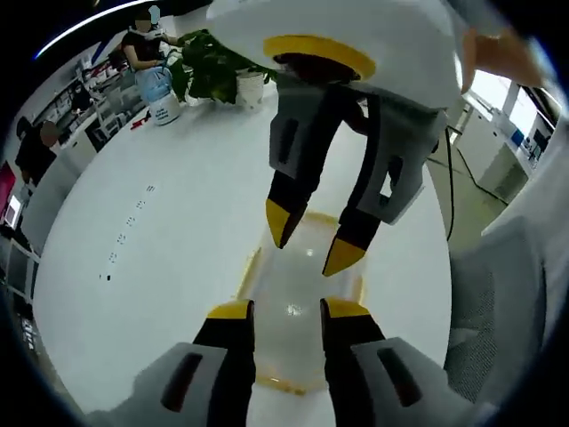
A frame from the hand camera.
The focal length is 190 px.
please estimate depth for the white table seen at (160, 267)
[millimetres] 233 mm.
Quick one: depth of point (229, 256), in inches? 9.8 in.
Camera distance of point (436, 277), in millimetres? 219 mm.
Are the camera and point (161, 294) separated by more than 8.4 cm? Yep.
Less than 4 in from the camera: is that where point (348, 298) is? Nope.
